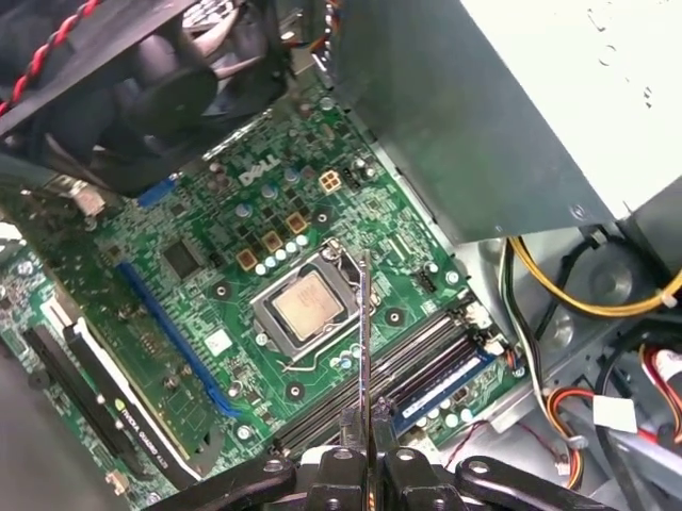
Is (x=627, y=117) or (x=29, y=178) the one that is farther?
(x=29, y=178)

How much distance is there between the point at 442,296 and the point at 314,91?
14.9cm

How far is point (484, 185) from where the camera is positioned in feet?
0.59

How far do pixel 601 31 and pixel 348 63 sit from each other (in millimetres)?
134

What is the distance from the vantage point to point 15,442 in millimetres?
216

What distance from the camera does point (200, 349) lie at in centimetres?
25.3

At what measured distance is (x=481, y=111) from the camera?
0.15 metres

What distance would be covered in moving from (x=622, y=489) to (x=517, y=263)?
13.2 centimetres

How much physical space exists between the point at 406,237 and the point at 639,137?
0.15 m

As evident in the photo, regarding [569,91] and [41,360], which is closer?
[569,91]

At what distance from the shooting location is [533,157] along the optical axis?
0.14 metres

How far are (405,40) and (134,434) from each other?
198 millimetres

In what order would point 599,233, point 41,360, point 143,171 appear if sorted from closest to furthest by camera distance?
point 143,171 → point 41,360 → point 599,233

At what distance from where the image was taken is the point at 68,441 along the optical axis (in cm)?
24.4

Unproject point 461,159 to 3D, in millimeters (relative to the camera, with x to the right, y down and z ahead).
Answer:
(53, -45, 184)

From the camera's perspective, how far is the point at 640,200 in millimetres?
121

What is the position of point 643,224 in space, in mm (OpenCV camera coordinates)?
(186, -23, 256)

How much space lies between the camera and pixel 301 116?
25.9 centimetres

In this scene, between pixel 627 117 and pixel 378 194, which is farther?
pixel 378 194

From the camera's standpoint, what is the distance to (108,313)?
7.75 inches

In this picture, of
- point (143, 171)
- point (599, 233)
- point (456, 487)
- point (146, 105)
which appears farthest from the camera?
point (599, 233)

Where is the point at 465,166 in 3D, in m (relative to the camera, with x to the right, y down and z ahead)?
(0.056, -0.042, 0.186)

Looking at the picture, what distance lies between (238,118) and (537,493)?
191 mm
